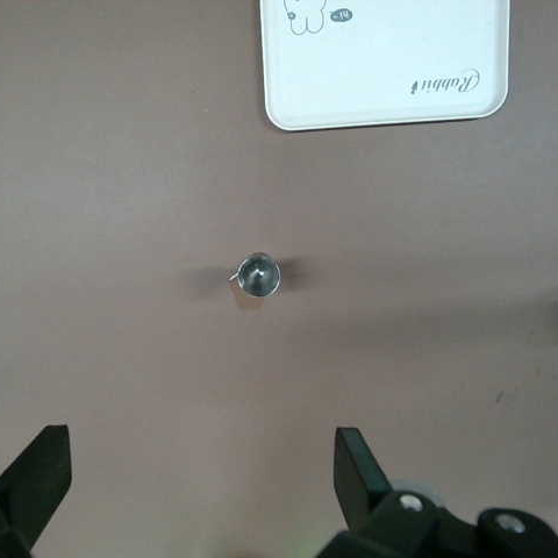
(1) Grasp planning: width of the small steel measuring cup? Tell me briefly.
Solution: 0.057 metres or so.
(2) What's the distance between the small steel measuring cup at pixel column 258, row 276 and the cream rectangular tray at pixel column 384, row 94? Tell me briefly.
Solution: Around 0.297 metres, point to point.
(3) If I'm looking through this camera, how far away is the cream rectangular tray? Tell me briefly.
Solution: Roughly 0.585 metres.
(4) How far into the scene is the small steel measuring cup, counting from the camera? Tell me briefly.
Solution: Around 0.526 metres.
